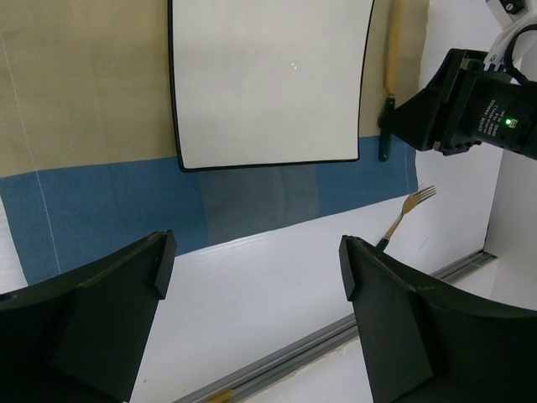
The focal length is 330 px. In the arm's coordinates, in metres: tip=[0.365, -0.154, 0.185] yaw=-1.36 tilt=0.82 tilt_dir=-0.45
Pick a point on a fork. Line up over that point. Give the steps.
Fork: at (424, 195)
Spot straight below the gripper: (156, 180)
Error right in the picture ≈ 0.411 m
Error up in the picture ≈ -0.064 m
Picture right, in the arm's axes = (cos(yaw), sin(yaw)) = (cos(-1.36), sin(-1.36)) = (0.209, -0.978)
Picture up, in the arm's axes = (-sin(yaw), cos(yaw)) = (0.978, 0.209)
Move = error right · picture right + error up · picture up = 0.411 · (0.209, -0.978) + (-0.064) · (0.978, 0.209) = (0.023, -0.415) m
Target = tip + move = (0.365, -0.154) + (0.023, -0.415) = (0.388, -0.569) m
Length of the move = √(0.023² + (-0.415)²) = 0.416 m
Lined up already (within 0.02 m)? 0.416 ≥ 0.02, so no
